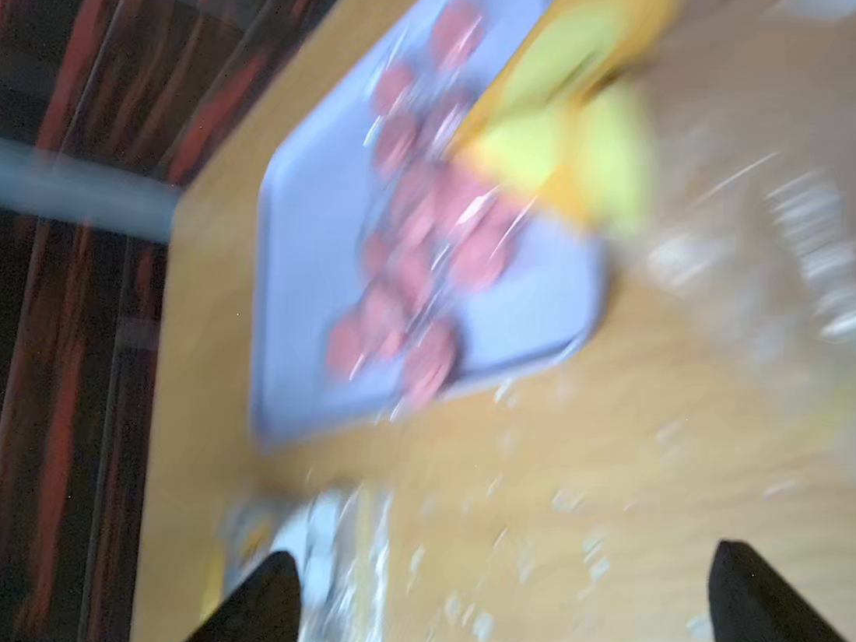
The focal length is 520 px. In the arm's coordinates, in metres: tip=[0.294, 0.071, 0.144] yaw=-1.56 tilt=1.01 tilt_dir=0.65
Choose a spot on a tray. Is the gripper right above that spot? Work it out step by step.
Tray: at (535, 317)
Spot straight below the gripper: (755, 511)
Offset right in the image ≈ -0.098 m
Offset up in the image ≈ 0.081 m
Image right, in the arm's axes = (cos(yaw), sin(yaw)) = (cos(-1.56), sin(-1.56)) = (0.011, -1.000)
Image up, in the arm's axes = (-sin(yaw), cos(yaw)) = (1.000, 0.011)
Move = offset right × image right + offset up × image up = -0.098 × (0.011, -1.000) + 0.081 × (1.000, 0.011) = (0.080, 0.099) m
Goal = tip + move = (0.294, 0.071) + (0.080, 0.099) = (0.374, 0.170) m
Length of the move = √(0.080² + 0.099²) = 0.127 m
Lined up (within 0.02 m)? 0.127 ≥ 0.02, so no
